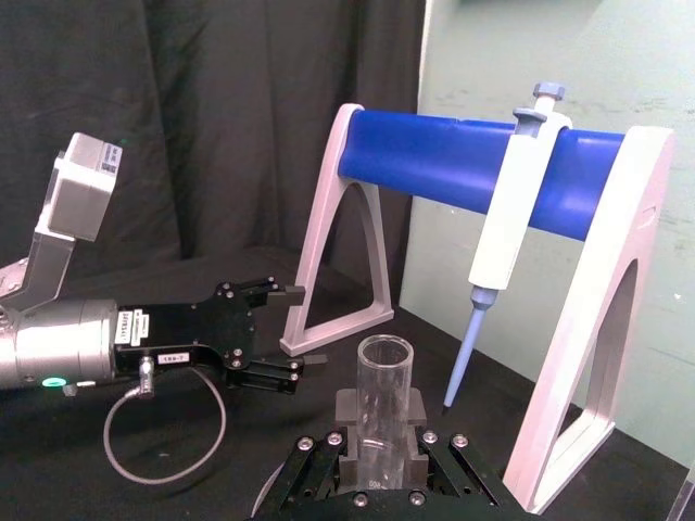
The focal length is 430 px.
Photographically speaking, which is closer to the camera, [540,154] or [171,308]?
[540,154]

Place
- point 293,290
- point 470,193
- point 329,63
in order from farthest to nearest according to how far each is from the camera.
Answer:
point 329,63 > point 293,290 > point 470,193

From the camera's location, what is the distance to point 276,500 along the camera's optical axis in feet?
0.36

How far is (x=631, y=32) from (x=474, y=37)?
258 mm

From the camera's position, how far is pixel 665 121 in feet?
1.87

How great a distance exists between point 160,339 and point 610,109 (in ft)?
2.18

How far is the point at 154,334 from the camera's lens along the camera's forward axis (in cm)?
30.9

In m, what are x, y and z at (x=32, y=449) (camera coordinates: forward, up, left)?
(0.359, -0.160, 0.266)

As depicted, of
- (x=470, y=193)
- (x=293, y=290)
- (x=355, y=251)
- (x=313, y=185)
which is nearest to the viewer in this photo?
(x=470, y=193)

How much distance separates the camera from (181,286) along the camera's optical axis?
2.194 ft

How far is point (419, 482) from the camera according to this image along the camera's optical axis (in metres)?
0.14

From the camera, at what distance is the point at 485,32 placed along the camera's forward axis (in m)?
0.74

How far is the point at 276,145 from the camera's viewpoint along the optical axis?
790 mm

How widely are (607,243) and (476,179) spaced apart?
0.11m

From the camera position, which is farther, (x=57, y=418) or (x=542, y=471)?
(x=57, y=418)

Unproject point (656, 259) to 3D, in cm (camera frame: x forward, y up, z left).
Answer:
(61.4, 0.2, -44.9)

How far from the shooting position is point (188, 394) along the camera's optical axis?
428 mm

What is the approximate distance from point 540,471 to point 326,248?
713mm

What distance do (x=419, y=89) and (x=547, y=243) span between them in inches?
16.04

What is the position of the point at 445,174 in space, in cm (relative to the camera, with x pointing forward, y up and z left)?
(35.9, 7.3, -8.3)

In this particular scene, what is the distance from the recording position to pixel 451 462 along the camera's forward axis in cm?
12.8

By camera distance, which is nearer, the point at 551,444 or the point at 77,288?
the point at 551,444

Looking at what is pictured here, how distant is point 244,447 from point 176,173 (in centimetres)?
49.9
